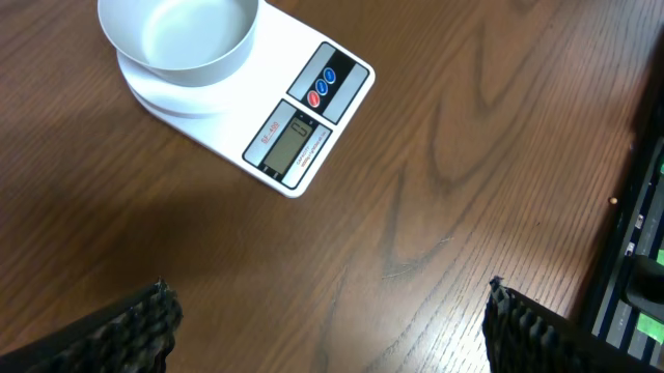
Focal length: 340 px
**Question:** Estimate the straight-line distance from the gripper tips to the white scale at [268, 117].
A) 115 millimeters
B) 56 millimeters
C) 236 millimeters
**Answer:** C)

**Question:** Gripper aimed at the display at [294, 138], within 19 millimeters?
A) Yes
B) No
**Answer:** B)

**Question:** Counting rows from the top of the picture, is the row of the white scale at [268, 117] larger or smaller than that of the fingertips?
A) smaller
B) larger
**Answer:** A)

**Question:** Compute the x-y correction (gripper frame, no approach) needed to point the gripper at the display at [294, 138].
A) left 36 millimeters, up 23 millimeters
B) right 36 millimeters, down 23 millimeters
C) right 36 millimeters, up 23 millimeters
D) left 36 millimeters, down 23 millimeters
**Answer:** D)

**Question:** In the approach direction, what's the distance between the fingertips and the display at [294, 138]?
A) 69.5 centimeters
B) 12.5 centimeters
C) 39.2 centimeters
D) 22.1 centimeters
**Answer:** D)

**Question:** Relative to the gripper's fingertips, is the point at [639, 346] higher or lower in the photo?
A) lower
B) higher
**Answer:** A)

